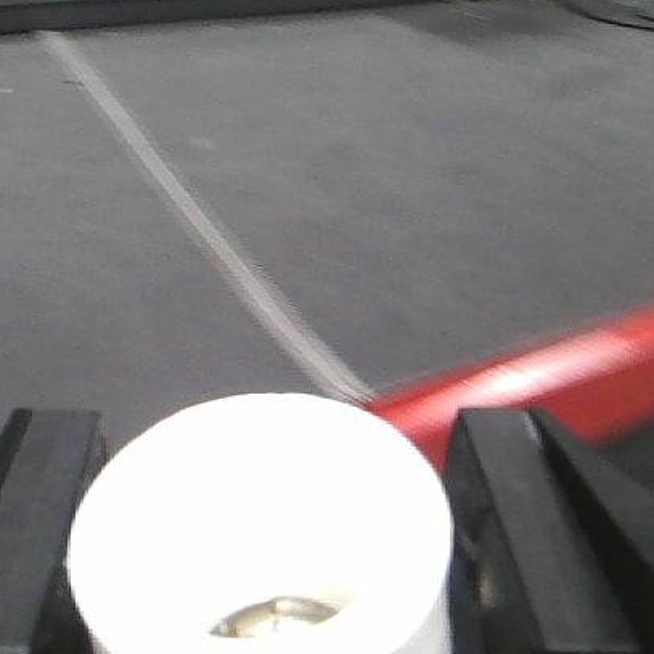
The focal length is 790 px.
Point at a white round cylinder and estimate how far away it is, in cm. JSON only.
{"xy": [253, 498], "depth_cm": 11.7}
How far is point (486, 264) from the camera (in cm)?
75.0
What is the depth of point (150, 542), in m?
0.102
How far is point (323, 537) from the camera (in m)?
0.115
